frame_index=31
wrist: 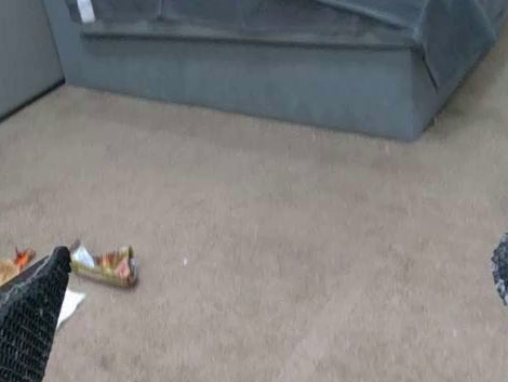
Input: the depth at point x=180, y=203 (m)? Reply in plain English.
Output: The camera sees point x=180, y=203 at a depth of 1.18 meters.
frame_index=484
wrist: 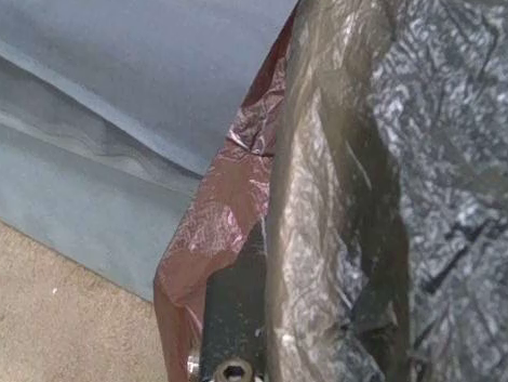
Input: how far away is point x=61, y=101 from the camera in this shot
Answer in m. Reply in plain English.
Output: The camera's distance to point x=61, y=101 comes out to 0.46 meters.
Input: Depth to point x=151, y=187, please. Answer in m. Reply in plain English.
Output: Seen from the camera, point x=151, y=187 lies at a depth of 0.51 meters.
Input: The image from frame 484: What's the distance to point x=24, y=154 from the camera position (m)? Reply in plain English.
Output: The range from the camera to point x=24, y=154 is 0.59 meters.
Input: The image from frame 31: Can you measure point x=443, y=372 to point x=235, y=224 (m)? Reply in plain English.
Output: Point x=443, y=372 and point x=235, y=224 sit about 0.48 meters from each other.
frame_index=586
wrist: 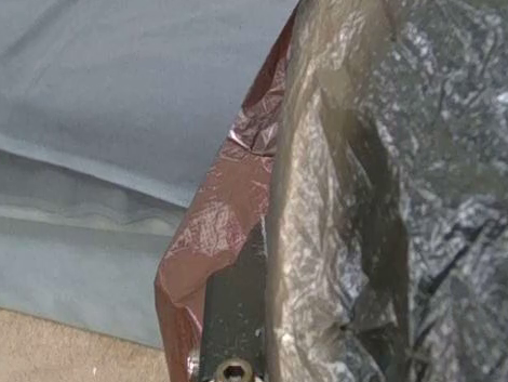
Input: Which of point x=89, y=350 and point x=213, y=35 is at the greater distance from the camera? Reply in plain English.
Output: As for point x=89, y=350 and point x=213, y=35, the farther away is point x=89, y=350.
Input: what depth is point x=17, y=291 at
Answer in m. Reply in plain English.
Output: In this image, the depth of point x=17, y=291 is roughly 0.68 meters.
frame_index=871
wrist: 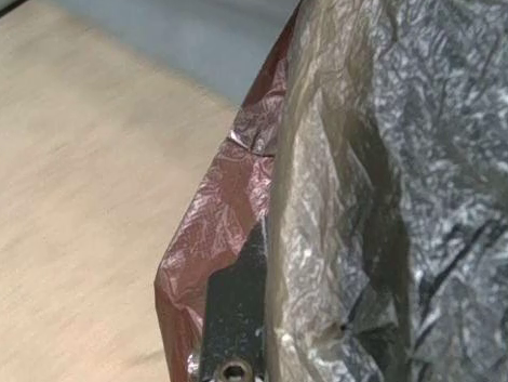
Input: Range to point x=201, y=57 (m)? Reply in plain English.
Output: Relative to the camera, point x=201, y=57 sits at a depth of 0.79 meters.
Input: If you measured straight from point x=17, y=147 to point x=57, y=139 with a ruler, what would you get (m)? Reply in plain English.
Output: Point x=57, y=139 lies at a distance from point x=17, y=147 of about 0.08 meters.
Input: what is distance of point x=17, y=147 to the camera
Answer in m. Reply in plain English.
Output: From the lens, point x=17, y=147 is about 1.01 meters away.
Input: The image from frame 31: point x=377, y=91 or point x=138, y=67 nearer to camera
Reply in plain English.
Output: Between point x=138, y=67 and point x=377, y=91, the nearer to the camera turns out to be point x=377, y=91.
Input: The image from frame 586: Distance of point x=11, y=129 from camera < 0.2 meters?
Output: No.
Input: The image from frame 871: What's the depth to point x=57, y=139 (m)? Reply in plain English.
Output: The camera's distance to point x=57, y=139 comes out to 1.01 meters.
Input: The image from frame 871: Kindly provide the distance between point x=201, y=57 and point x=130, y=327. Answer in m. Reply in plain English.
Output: The real-world distance between point x=201, y=57 and point x=130, y=327 is approximately 0.31 meters.
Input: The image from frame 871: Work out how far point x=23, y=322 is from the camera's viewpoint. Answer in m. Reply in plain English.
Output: Seen from the camera, point x=23, y=322 lies at a depth of 0.74 meters.
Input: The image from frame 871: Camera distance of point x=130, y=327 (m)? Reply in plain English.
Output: The camera is separated from point x=130, y=327 by 0.72 meters.
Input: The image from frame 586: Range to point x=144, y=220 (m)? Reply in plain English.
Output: Seen from the camera, point x=144, y=220 lies at a depth of 0.46 meters.
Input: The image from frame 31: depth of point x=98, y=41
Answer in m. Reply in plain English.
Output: The camera depth at point x=98, y=41 is 1.77 meters.
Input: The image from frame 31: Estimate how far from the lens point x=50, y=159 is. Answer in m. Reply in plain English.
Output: The camera sees point x=50, y=159 at a depth of 1.49 meters.
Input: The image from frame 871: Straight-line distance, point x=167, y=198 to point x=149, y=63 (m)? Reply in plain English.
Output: A string stretched from point x=167, y=198 to point x=149, y=63 would measure 0.30 meters.
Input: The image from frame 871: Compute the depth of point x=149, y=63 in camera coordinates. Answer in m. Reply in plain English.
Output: The distance from the camera to point x=149, y=63 is 1.08 meters.
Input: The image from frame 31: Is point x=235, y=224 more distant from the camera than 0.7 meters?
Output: Yes.
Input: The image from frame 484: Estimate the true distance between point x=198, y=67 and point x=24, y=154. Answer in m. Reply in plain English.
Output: The Euclidean distance from point x=198, y=67 to point x=24, y=154 measures 0.29 meters.
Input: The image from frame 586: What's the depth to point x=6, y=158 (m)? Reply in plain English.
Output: Measured from the camera, point x=6, y=158 is 0.47 meters away.
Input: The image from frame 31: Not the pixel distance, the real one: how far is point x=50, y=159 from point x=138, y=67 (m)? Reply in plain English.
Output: The direct distance between point x=50, y=159 and point x=138, y=67 works out to 0.38 meters.
